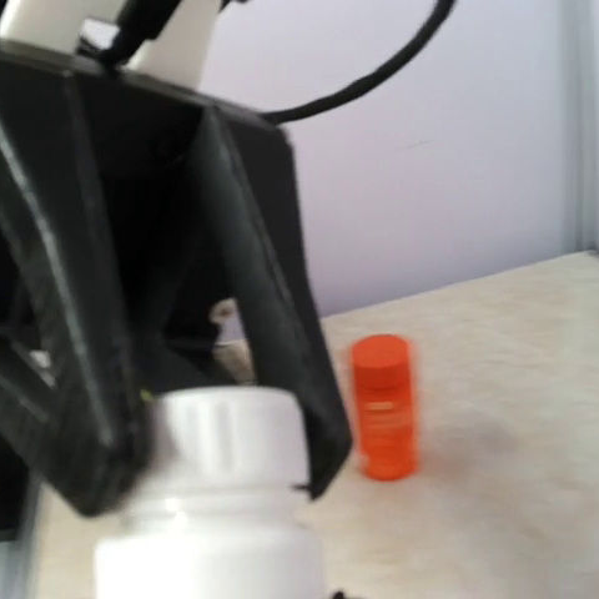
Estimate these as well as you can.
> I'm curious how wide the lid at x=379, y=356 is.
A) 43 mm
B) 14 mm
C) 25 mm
A
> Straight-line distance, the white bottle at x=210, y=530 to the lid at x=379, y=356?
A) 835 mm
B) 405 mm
B
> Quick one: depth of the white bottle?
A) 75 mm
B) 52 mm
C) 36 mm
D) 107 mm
A
